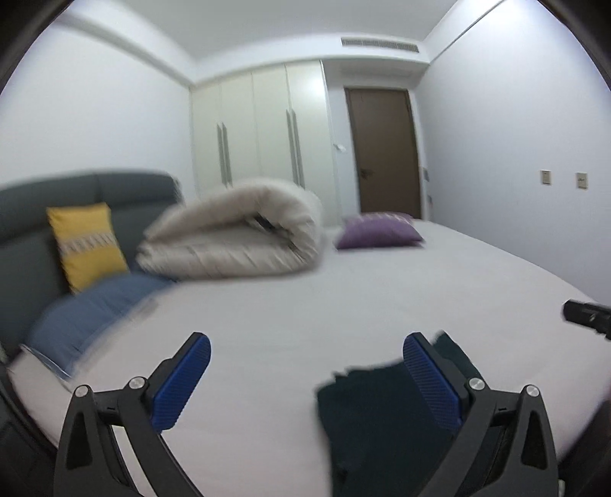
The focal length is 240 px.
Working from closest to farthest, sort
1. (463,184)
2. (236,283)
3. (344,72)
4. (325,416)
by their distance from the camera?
(325,416) < (236,283) < (463,184) < (344,72)

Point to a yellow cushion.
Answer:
(86,245)

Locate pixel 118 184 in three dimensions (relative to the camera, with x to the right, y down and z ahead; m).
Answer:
(-1.189, -0.502, 1.058)

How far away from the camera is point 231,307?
2.195ft

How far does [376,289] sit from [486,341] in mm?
367

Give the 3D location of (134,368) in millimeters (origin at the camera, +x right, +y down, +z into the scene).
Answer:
(-402, 245, 398)

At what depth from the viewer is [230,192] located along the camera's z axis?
0.852 meters

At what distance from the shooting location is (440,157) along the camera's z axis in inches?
84.63

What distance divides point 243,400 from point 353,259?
0.728 m

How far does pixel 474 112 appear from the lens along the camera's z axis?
133.4 cm

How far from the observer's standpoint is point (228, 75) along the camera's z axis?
1957 millimetres

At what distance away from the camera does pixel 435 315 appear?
1.589 feet

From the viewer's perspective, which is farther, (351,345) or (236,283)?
(236,283)

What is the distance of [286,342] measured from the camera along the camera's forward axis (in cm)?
48.3

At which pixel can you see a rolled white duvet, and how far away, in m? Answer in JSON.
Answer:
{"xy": [237, 233], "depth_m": 0.938}

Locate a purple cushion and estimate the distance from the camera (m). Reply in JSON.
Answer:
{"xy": [378, 231], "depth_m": 1.039}

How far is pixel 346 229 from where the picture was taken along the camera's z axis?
1136 mm

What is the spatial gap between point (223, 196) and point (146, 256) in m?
0.524

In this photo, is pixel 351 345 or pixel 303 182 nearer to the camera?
pixel 351 345

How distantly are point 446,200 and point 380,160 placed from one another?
976 millimetres

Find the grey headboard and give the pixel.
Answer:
[23, 229]
